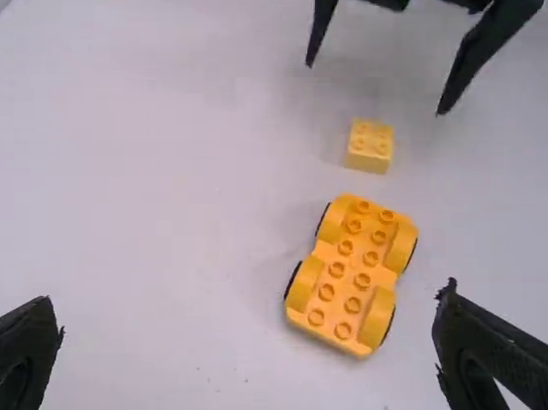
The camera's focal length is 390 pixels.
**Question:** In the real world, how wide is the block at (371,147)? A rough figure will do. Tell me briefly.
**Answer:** The real width of the block at (371,147) is roughly 3 cm.

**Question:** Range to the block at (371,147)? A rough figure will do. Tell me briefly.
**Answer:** The block at (371,147) has a depth from the camera of 29 cm.

